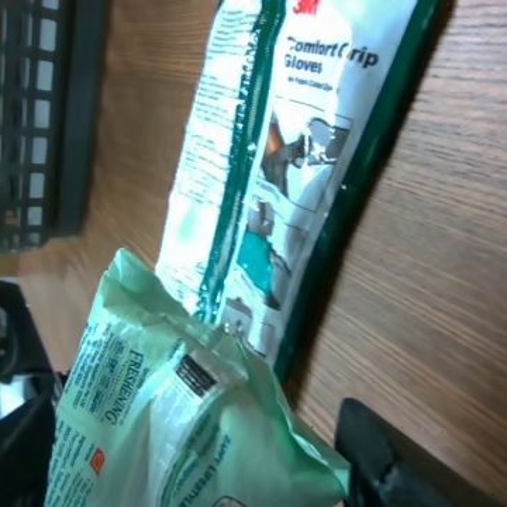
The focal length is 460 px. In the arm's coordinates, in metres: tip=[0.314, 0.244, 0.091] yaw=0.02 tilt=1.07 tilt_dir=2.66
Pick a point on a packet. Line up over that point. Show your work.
Packet: pixel (180, 435)
Where the gripper would land: (239, 410)
Error right in the image ≈ -0.009 m
Error up in the image ≈ -0.007 m
Image right, in the arm's axes = (cos(yaw), sin(yaw)) = (cos(0.02), sin(0.02)) = (1.000, 0.020)
Image up, in the arm's axes = (-sin(yaw), cos(yaw)) = (-0.020, 1.000)
Move = error right × image right + error up × image up = -0.009 × (1.000, 0.020) + (-0.007) × (-0.020, 1.000) = (-0.009, -0.007) m
New position = tip + move = (0.314, 0.244) + (-0.009, -0.007) = (0.305, 0.237) m
Distance to move = √((-0.009)² + (-0.007)²) = 0.011 m
Lined up already (within 0.02 m)? 0.011 < 0.02, so yes
